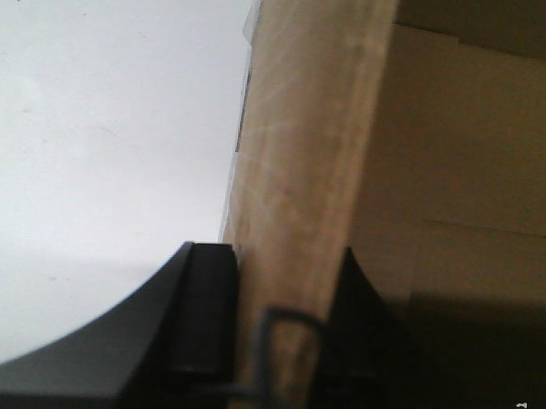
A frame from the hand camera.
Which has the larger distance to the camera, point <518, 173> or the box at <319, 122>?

point <518, 173>

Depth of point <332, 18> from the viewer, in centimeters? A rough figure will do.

~6 centimeters

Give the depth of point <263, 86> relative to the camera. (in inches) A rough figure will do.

~5 inches

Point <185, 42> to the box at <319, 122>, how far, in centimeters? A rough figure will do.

~33 centimeters

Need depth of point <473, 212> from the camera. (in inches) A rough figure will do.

~14 inches

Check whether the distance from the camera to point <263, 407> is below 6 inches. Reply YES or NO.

YES

